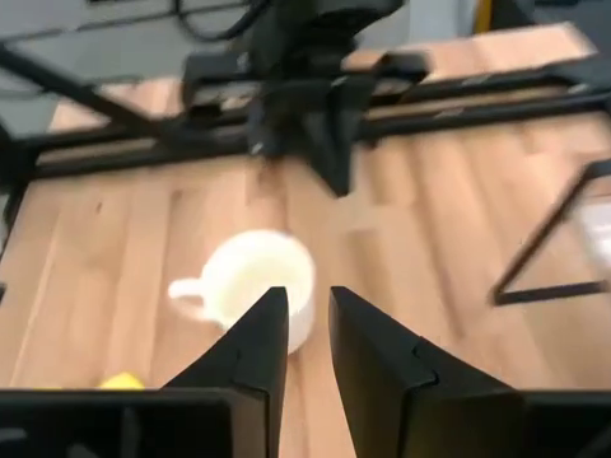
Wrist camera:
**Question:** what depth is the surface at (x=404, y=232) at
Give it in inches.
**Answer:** About 17.2 in.

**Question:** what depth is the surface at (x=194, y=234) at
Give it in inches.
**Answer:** About 17.6 in.

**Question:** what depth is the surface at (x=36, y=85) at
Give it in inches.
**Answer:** About 15.6 in.

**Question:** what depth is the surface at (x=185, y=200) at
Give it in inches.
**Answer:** About 18.7 in.

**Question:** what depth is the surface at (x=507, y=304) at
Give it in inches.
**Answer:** About 15.3 in.

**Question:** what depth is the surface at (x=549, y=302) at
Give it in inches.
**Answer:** About 15.4 in.

